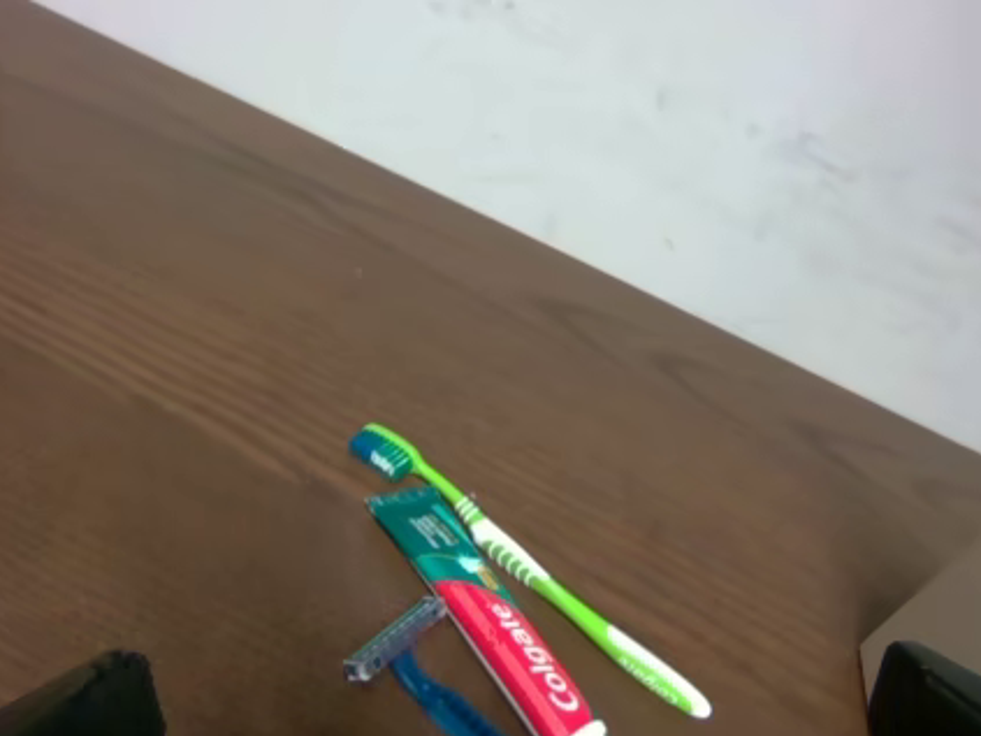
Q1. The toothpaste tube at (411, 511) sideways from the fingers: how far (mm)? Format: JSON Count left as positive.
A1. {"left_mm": 35}

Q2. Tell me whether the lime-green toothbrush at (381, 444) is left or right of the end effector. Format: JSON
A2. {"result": "left"}

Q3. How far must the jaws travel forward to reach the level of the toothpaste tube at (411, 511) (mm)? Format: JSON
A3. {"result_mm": 189}

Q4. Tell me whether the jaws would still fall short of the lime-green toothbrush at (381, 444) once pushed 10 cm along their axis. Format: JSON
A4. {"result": true}

